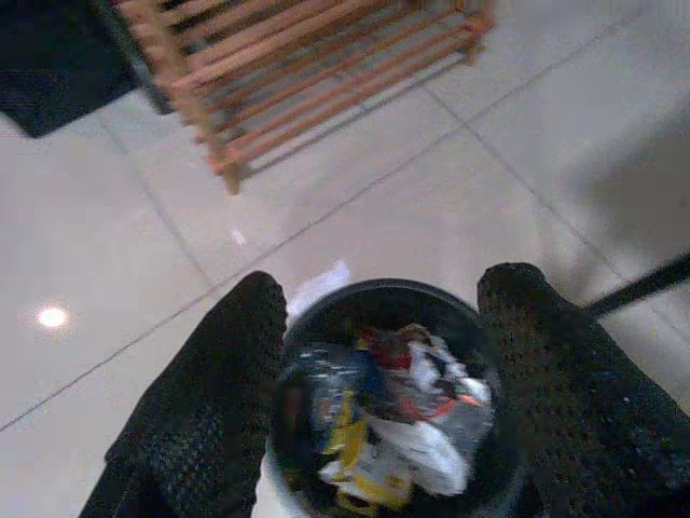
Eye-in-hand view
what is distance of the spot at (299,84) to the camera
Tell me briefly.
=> The distance from the camera to the spot at (299,84) is 79.4 centimetres.
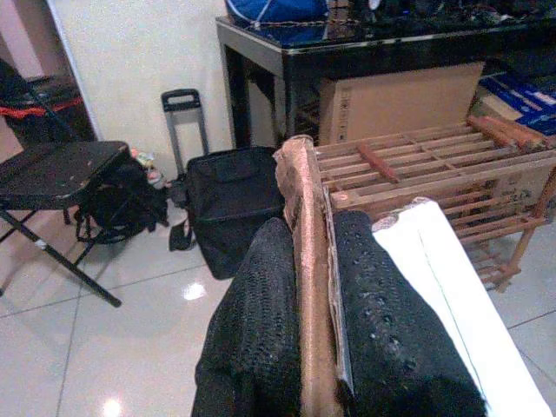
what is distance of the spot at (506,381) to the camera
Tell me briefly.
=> The distance from the camera to the spot at (506,381) is 10.6 centimetres.
